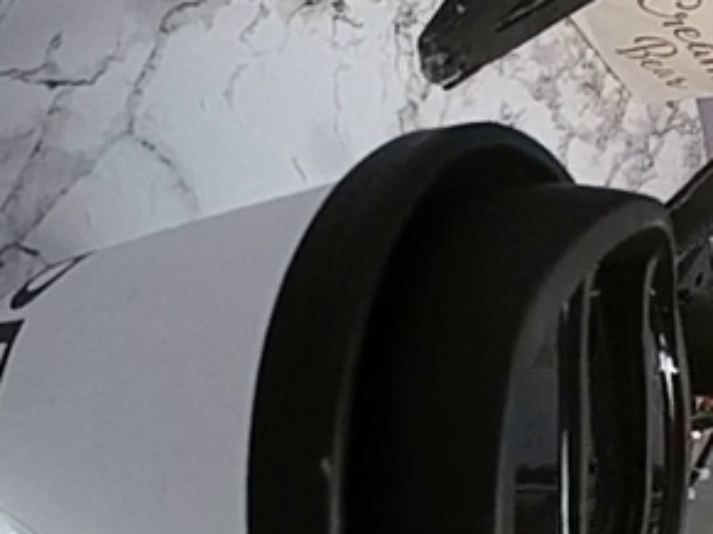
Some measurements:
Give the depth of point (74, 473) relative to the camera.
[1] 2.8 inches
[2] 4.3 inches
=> 2
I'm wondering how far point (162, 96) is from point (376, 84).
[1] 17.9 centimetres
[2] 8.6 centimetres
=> 2
